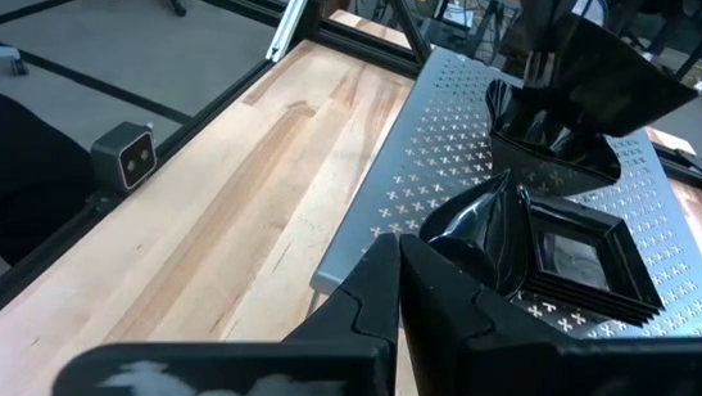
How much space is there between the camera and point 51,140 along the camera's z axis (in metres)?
0.67

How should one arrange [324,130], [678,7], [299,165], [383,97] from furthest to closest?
[678,7]
[383,97]
[324,130]
[299,165]

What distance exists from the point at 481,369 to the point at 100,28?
2743 millimetres

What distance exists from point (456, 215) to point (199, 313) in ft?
0.73

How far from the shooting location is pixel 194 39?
2.40 meters

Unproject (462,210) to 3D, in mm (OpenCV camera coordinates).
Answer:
(57, 6, 210)

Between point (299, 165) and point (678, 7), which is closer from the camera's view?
point (299, 165)

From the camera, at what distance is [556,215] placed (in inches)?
9.01

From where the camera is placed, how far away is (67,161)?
25.50 inches

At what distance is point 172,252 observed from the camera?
0.36 meters

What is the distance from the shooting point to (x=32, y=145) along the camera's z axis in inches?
25.23

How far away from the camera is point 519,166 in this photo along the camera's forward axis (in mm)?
268

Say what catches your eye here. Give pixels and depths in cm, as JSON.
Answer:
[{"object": "teardrop plate", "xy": [480, 229], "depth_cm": 20.8}]

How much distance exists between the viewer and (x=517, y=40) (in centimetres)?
29.6

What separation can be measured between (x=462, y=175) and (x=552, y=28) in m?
0.11

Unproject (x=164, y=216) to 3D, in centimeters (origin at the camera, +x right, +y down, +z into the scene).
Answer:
(-16.9, 1.7, 38.6)

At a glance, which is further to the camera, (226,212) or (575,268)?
(226,212)

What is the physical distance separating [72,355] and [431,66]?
362 mm
